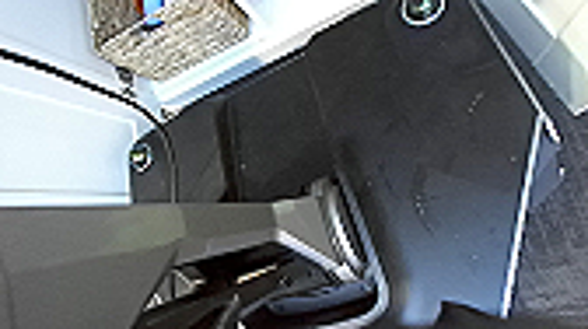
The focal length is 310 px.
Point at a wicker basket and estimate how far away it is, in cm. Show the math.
Pixel: (204, 26)
Endpoints: (96, 40), (239, 40)
Apparent size = 239 - 96 = 143 px
Physical size ~ 32.4 cm
Distance = focal length * physical size / apparent size = 310 * 32.4 / 143 = 70.2 cm
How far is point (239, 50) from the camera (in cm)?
77.2
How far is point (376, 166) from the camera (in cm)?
39.9
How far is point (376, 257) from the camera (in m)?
0.353
